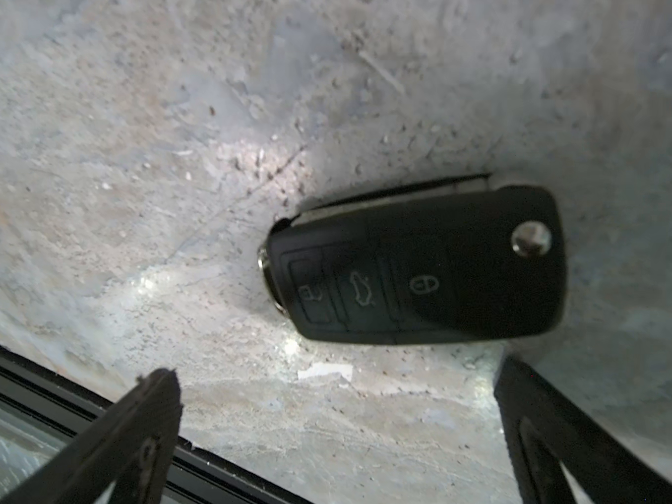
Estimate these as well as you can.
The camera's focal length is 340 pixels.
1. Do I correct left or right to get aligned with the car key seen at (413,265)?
right
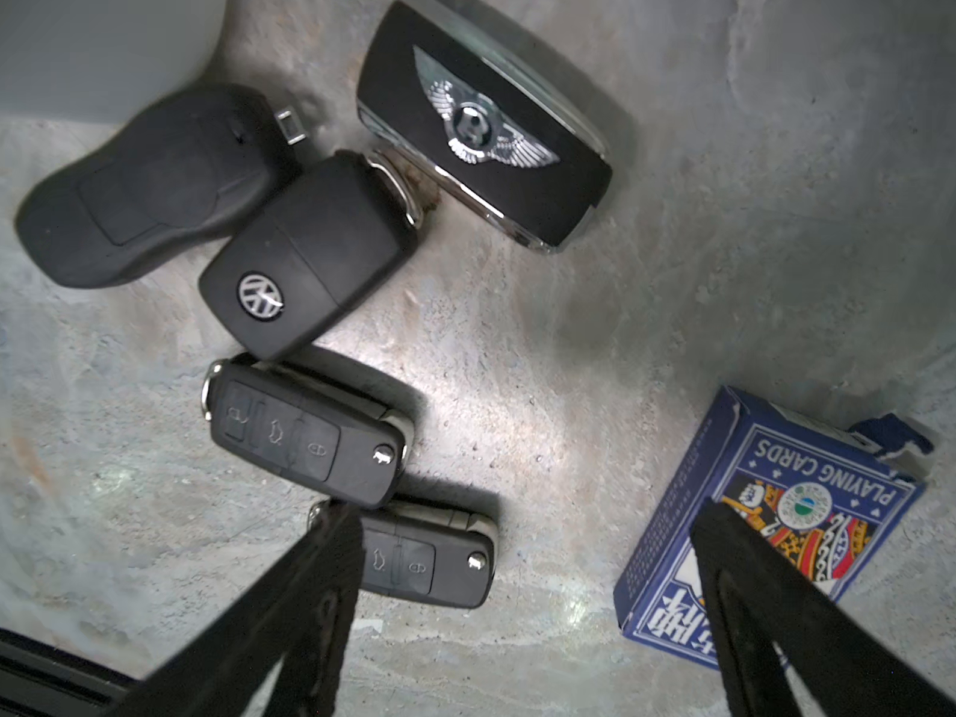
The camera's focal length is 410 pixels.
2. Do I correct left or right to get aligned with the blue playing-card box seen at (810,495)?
right
